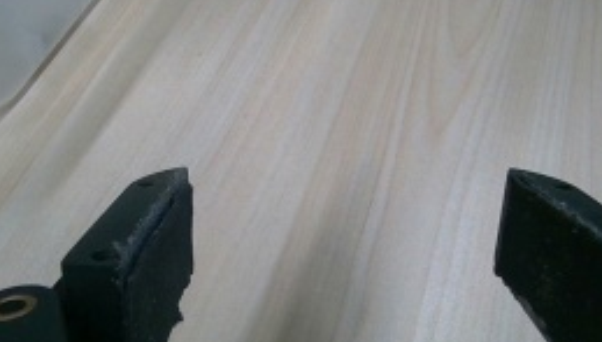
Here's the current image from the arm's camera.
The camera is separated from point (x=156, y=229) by 8 centimeters.
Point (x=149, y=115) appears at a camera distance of 17 centimeters.
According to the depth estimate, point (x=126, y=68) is 18 centimeters from the camera.
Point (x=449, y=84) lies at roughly 20 centimeters from the camera.
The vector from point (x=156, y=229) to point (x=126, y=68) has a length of 11 centimeters.
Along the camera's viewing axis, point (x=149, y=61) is 18 centimeters out.
